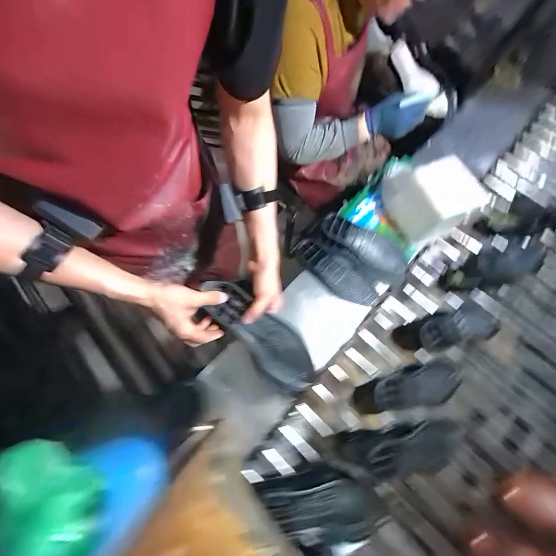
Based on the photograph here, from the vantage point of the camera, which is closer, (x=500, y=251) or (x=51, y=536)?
(x=51, y=536)

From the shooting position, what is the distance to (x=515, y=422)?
2.386 ft

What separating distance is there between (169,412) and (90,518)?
1094 mm

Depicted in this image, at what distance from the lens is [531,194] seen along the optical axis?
1.05 m

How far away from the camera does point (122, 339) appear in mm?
1164

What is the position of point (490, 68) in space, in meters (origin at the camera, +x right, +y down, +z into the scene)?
(0.801, -0.793, 0.980)

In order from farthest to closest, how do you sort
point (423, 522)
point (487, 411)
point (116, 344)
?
point (116, 344), point (487, 411), point (423, 522)

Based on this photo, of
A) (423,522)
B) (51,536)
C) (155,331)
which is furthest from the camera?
(155,331)

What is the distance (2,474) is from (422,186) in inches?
44.35

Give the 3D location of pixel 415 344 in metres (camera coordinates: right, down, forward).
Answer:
(0.420, 0.205, 0.776)

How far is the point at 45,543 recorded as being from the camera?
145 millimetres

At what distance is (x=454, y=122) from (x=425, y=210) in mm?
519

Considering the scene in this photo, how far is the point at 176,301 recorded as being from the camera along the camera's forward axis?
397mm

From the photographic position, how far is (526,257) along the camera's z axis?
832mm

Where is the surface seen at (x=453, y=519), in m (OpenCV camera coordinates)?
(0.425, 0.586, 0.609)

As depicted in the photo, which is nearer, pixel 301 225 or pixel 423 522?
pixel 423 522

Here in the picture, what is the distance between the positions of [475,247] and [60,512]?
1.10 metres

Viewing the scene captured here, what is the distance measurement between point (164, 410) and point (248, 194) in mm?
1072

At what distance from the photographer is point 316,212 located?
112.9cm

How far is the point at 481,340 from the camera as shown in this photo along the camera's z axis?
0.96 m

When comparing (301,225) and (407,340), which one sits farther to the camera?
(301,225)

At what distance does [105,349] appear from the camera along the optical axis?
42.99 inches

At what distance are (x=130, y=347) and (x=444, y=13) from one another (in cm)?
182.0
